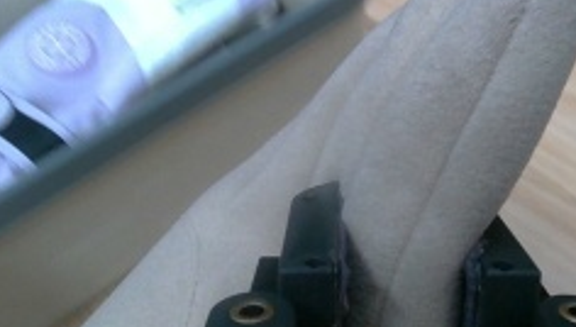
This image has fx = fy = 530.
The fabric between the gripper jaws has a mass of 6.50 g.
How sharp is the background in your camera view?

Blurry and out of focus.

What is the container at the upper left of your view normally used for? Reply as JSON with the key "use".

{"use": "holding and storing items"}

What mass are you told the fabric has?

The fabric has a mass of 6.50 g.

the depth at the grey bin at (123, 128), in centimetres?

20.7

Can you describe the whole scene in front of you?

A piece of soft, greyish-beige fabric is between the black jaws of my gripper. Behind it, at the upper left, is a container with a dark rim and some pale lavender and white items beyond it. Part of a light wood-look surface shows on the right.

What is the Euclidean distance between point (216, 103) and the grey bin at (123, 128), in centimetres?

4.1

